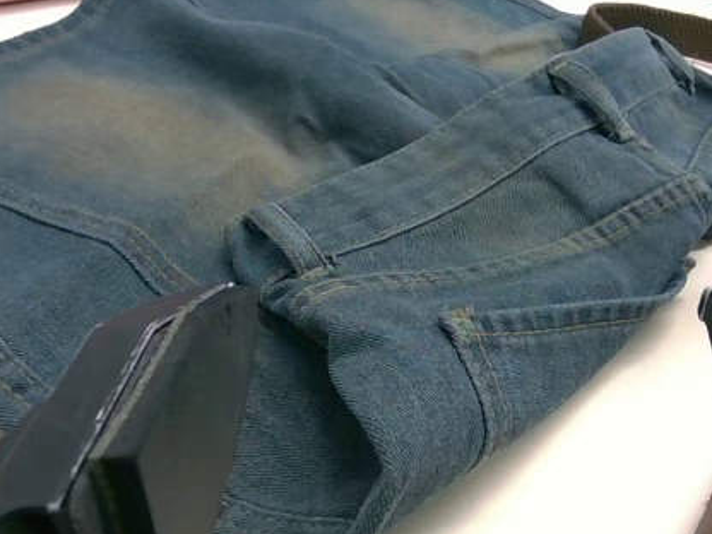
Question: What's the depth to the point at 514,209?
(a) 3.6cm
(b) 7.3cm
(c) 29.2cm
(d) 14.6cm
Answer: (c)

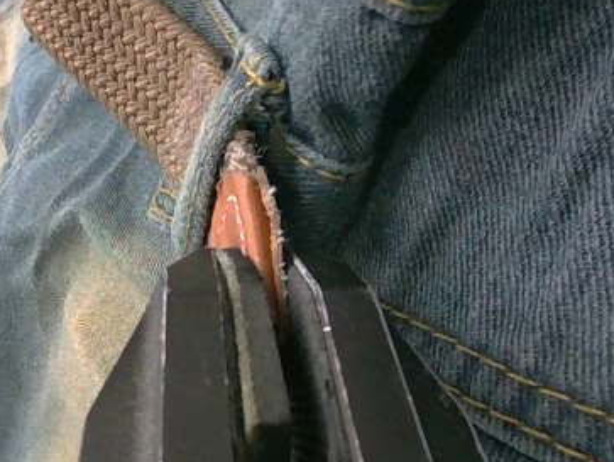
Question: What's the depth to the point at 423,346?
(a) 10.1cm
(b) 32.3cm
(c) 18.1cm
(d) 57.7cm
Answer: (a)

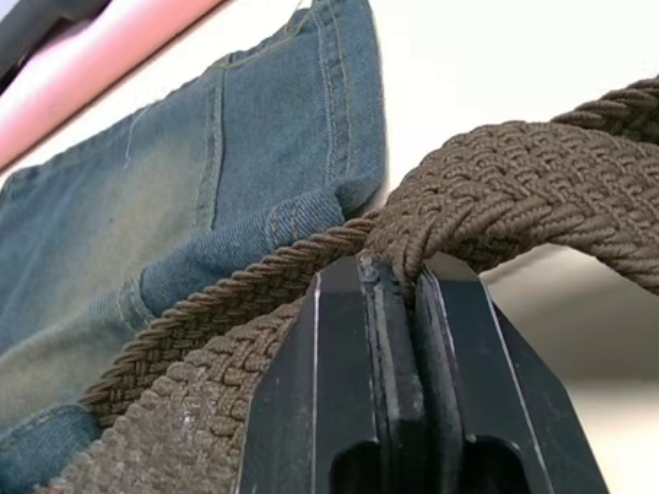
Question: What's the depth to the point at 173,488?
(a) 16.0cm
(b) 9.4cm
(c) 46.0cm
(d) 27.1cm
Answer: (b)

